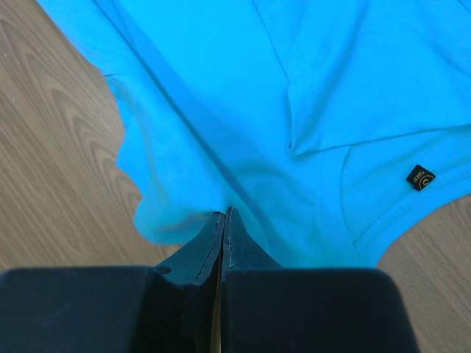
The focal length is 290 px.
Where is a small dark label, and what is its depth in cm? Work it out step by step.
Position in the image: (419, 176)
Endpoints: (412, 185), (427, 170)
Span in the image = sqrt((427 - 412)**2 + (185 - 170)**2) = 21 px
Actual span ~ 1.6 cm
Distance from the camera = focal length * actual span / span in the image = 290 * 1.6 / 21 = 22.1 cm
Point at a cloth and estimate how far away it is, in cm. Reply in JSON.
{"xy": [291, 113], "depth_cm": 21.0}
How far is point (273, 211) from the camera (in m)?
0.237
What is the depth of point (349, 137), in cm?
22.3
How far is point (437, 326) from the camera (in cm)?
22.7
